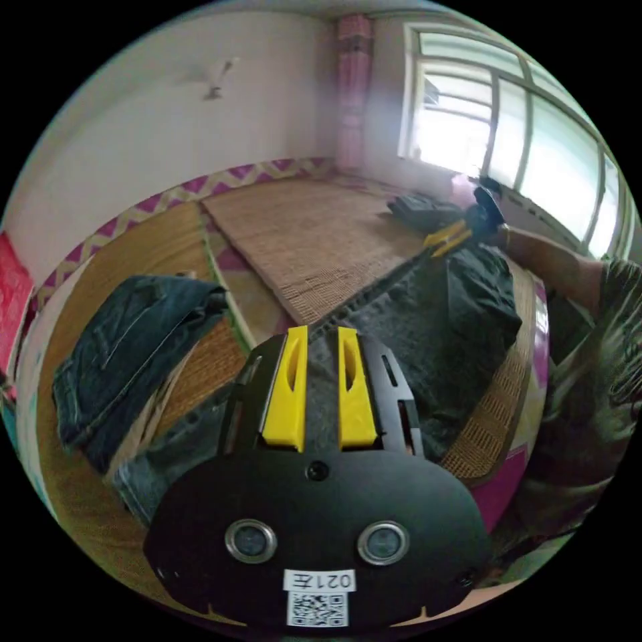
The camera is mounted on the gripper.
Guess how far the surface at column 469, row 416 is from the lens. Roughly is fine.
217 mm
What distance separates the surface at column 204, row 342 from the camera? Roughly is fine.
272 mm
Now determine: the surface at column 221, row 180 or the surface at column 491, row 362, which is farther from the camera?
The surface at column 221, row 180
How much deeper does the surface at column 422, row 276 sit in the image than the surface at column 326, row 345? Roughly is fine.
136 mm
